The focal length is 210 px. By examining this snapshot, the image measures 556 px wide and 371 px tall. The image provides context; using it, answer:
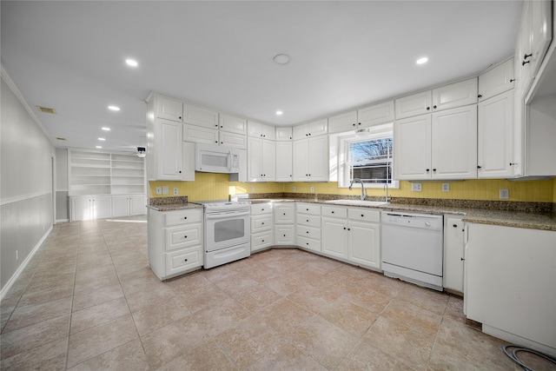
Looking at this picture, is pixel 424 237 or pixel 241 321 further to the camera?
pixel 424 237

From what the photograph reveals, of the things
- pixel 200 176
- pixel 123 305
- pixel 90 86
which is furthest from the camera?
pixel 200 176

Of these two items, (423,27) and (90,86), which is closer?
(423,27)

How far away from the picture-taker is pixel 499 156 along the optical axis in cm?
223

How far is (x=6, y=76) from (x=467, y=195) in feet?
18.6

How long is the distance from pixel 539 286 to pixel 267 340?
2.00 meters

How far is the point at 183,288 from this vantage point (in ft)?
8.30

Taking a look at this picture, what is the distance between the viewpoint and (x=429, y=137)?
9.00ft

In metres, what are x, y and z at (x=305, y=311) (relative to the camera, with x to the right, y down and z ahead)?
(0.26, 1.21, 2.04)

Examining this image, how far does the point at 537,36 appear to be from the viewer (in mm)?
1237

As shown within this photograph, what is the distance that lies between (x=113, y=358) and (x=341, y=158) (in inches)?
151

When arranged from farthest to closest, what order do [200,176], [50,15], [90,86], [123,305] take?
[200,176] > [90,86] > [123,305] > [50,15]

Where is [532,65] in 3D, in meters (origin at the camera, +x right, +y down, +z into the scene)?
(1.69, -0.80, 1.41)

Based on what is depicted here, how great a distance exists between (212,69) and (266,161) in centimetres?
215

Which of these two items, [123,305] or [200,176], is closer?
[123,305]

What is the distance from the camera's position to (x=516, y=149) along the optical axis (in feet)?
6.48

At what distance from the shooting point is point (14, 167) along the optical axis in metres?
2.74

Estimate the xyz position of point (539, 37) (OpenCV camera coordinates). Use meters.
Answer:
(1.48, -0.84, 1.21)

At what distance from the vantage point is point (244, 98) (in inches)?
124

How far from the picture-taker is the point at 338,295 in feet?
7.61

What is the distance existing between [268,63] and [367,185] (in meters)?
2.51

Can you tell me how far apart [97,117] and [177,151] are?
229 centimetres

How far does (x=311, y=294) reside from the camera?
235 centimetres
